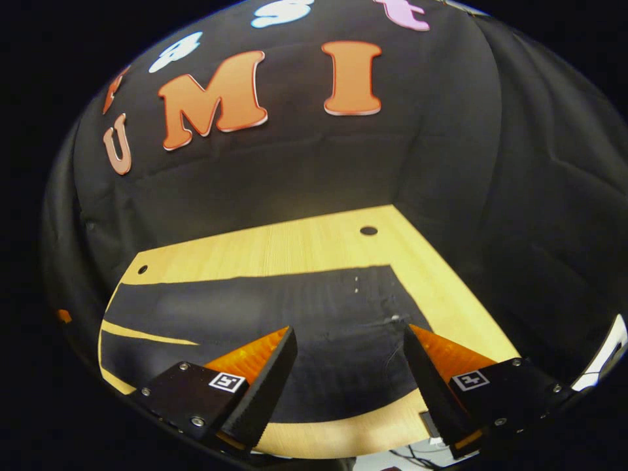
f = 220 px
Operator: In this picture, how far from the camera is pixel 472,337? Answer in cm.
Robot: Estimated at 26.0cm.
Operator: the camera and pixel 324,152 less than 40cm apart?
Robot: No
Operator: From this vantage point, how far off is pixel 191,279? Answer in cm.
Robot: 52.1cm, roughly.
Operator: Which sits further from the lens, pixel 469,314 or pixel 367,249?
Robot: It's pixel 367,249.
